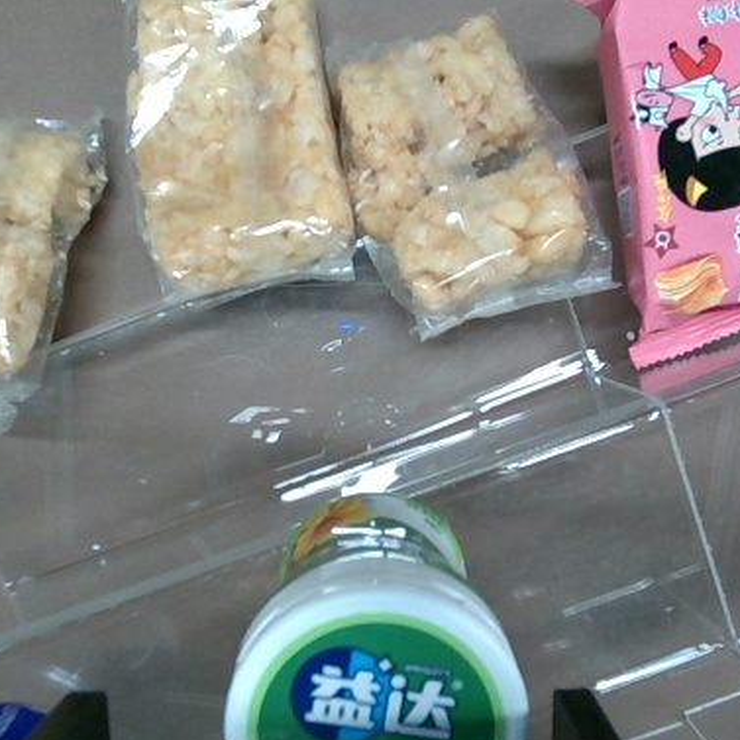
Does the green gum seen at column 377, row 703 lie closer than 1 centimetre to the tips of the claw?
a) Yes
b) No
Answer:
b)
